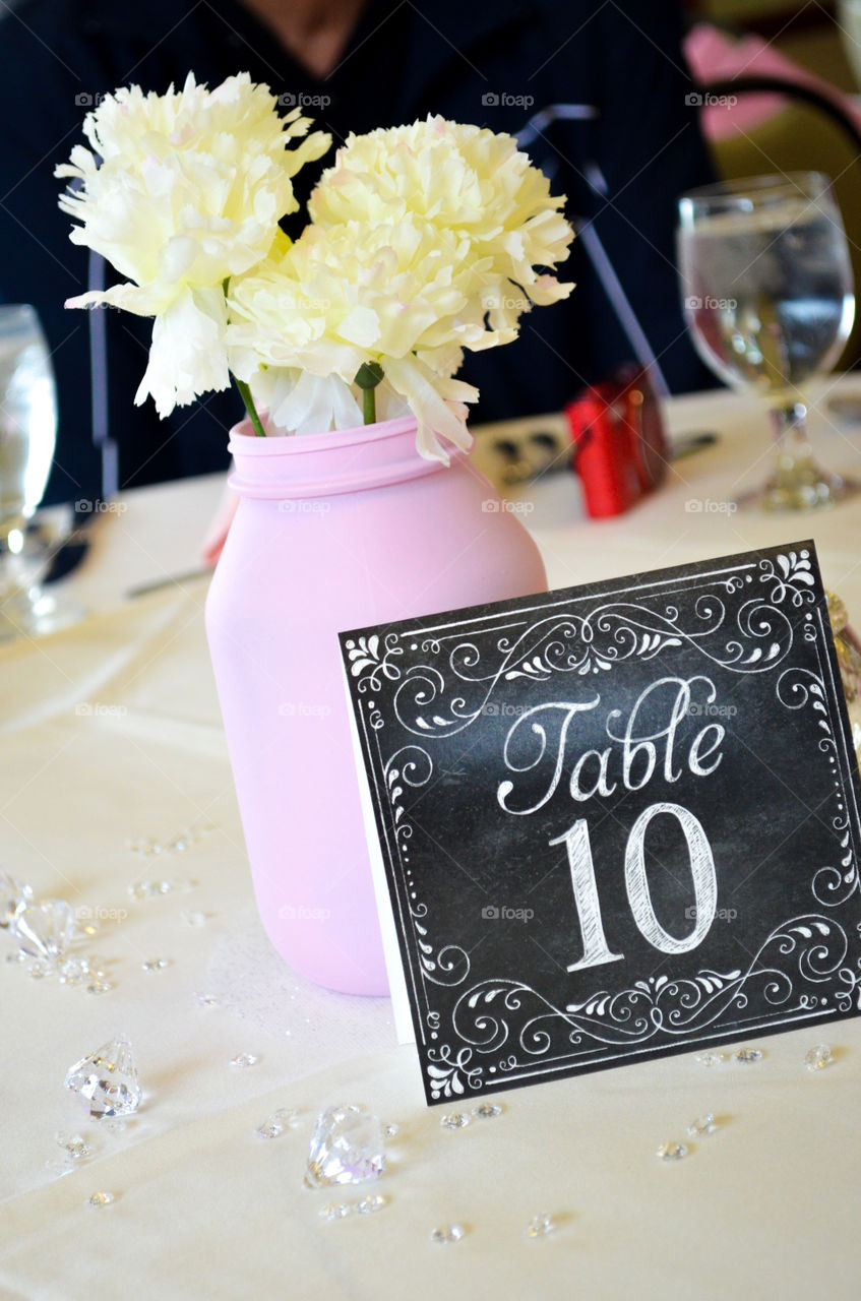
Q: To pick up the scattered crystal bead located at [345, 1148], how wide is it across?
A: 0.9 inches
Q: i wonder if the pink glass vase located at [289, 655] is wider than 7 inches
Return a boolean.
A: false
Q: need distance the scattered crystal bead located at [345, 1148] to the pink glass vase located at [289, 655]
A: 5.8 inches
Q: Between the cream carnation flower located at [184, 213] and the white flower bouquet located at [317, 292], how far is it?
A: 1.7 inches
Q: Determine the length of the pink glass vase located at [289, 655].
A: 6.5 inches
